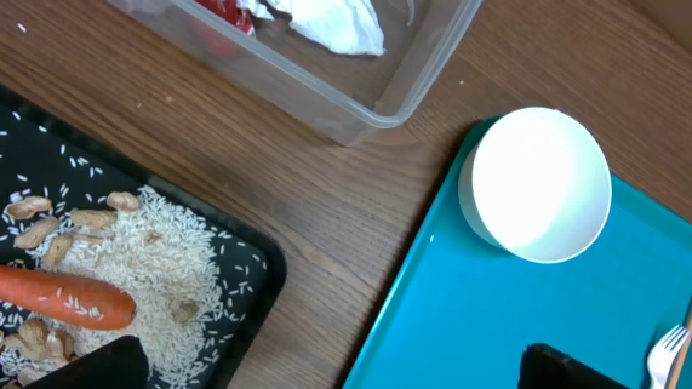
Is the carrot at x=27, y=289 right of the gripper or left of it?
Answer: Left!
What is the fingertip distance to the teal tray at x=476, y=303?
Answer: Roughly 10.6 in.
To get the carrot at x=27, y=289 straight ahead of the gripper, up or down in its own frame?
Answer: Down.
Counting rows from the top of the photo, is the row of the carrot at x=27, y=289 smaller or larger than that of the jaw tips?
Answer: Smaller.
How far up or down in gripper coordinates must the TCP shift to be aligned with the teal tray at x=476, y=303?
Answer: 5.4 in down.
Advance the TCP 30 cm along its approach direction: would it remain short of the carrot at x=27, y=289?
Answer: No
